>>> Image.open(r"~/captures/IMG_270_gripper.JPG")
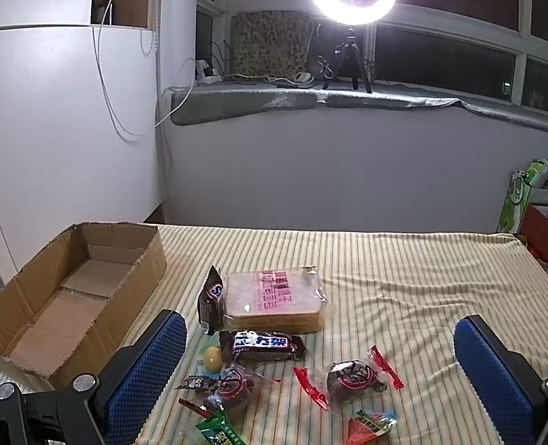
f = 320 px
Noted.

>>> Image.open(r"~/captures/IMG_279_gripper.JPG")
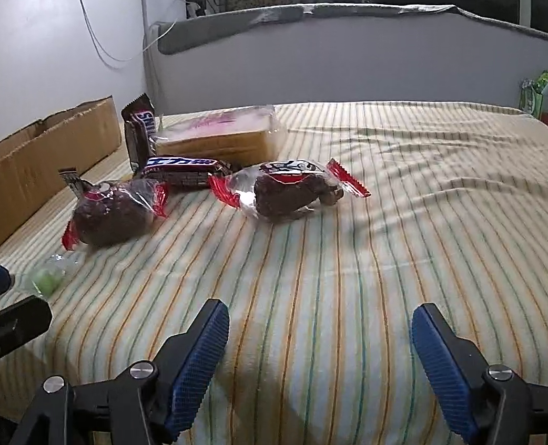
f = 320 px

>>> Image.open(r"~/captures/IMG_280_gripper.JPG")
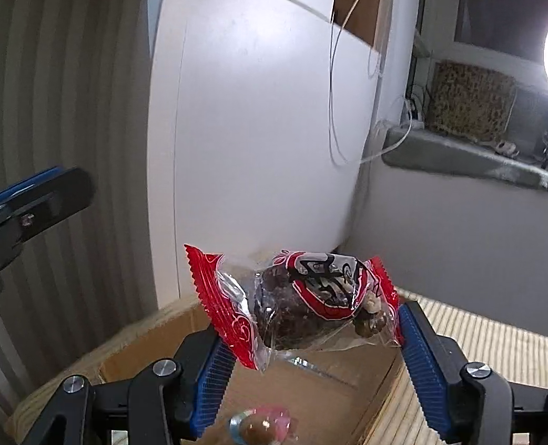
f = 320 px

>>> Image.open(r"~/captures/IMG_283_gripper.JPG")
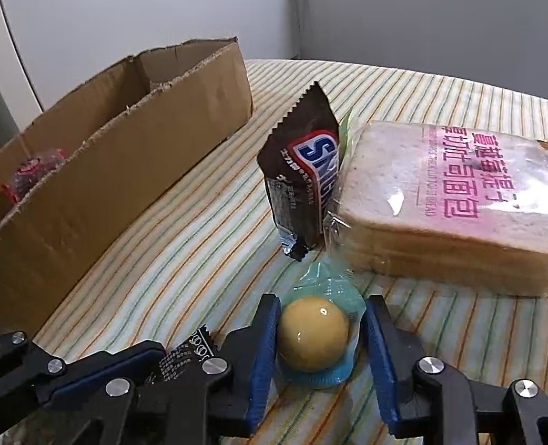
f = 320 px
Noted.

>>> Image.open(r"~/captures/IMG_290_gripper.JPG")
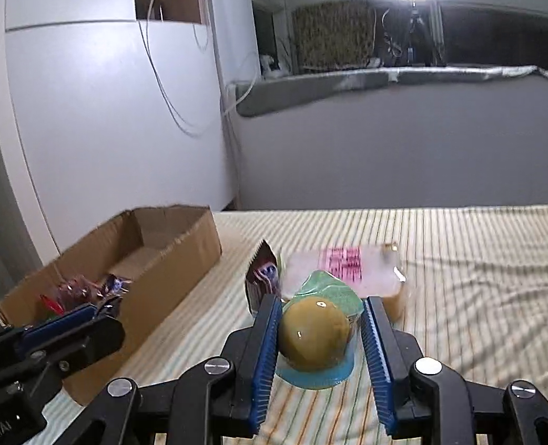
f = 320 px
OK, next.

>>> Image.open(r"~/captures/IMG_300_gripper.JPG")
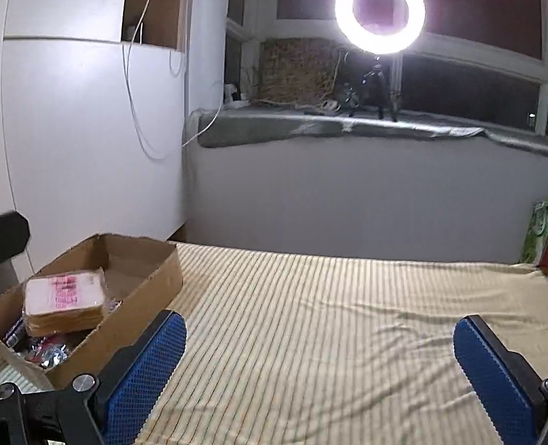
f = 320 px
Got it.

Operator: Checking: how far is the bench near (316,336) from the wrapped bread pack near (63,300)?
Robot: 11.3 inches.
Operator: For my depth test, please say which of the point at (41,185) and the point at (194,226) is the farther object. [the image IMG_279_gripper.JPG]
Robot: The point at (41,185).
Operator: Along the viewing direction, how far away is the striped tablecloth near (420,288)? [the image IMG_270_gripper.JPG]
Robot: 14.7 inches.
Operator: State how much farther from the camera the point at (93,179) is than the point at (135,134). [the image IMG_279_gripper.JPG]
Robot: 1.7 inches.
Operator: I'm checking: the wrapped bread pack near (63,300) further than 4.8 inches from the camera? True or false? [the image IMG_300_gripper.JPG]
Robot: True.
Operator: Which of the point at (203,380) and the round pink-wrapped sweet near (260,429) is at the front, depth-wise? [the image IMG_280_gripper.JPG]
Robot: The point at (203,380).
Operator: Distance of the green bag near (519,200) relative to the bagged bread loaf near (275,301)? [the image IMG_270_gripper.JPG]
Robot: 34.6 inches.
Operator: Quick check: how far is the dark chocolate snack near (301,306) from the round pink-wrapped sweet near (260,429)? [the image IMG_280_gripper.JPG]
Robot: 6.1 inches.
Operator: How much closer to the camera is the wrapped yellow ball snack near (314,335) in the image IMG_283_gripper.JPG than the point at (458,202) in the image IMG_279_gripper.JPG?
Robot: 3.2 inches.
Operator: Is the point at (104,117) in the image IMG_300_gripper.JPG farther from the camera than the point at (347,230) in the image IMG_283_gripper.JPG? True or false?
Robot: True.
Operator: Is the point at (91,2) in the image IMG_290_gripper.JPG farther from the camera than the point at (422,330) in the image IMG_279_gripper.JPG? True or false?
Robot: True.
